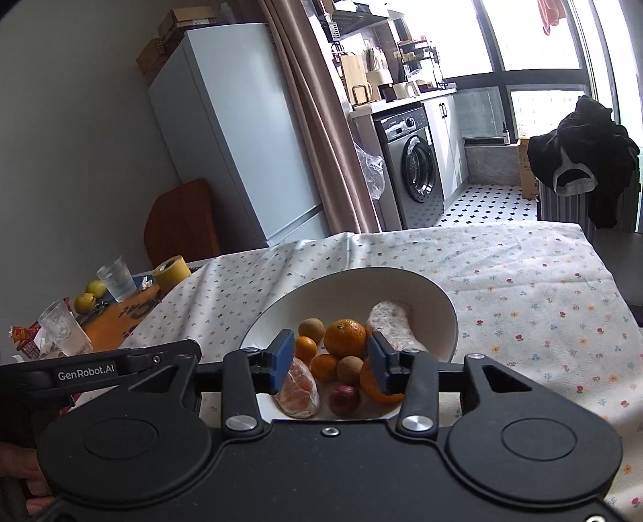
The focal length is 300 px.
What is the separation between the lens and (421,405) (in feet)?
0.207

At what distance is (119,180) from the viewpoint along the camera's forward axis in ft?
3.557

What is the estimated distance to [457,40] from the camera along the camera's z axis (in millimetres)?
1901

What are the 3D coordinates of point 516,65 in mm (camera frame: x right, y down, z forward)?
(1530, -1635, 1681)

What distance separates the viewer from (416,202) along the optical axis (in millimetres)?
1795

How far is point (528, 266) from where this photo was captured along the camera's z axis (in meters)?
0.300

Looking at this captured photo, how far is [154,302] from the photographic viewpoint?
0.553 metres

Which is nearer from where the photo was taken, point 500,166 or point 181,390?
point 181,390

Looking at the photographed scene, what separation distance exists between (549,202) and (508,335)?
0.984 m

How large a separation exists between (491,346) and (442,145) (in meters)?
2.153

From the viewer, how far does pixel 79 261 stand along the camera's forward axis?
3.190 ft

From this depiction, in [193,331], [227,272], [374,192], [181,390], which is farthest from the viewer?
[374,192]

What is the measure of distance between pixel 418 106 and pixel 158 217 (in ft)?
5.540

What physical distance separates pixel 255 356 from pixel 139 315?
22.52 inches

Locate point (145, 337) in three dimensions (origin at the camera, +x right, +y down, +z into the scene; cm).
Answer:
(-31.0, 12.2, 42.6)

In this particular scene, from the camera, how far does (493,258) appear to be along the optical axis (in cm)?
34.1

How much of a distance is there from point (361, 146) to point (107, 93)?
1351mm

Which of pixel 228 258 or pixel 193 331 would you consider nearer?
pixel 193 331

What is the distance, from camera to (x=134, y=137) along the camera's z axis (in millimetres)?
1092

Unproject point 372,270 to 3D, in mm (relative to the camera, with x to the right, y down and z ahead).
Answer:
(48, 7, 335)

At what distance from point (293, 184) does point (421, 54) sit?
202.8 cm

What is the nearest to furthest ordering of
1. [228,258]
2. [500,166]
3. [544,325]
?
[544,325], [228,258], [500,166]

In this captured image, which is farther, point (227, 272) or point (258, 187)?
point (258, 187)
